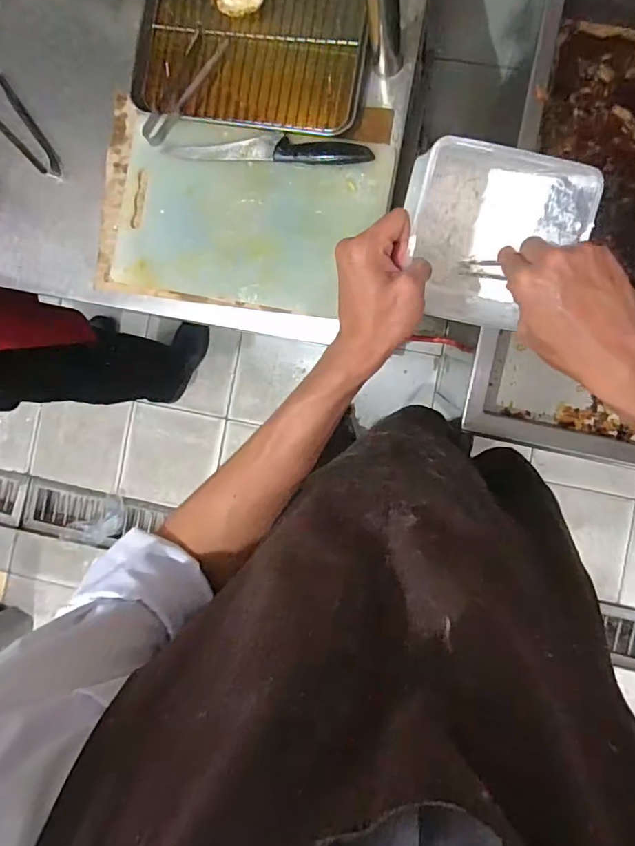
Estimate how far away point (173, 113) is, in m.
0.640
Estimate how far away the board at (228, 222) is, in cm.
66.1
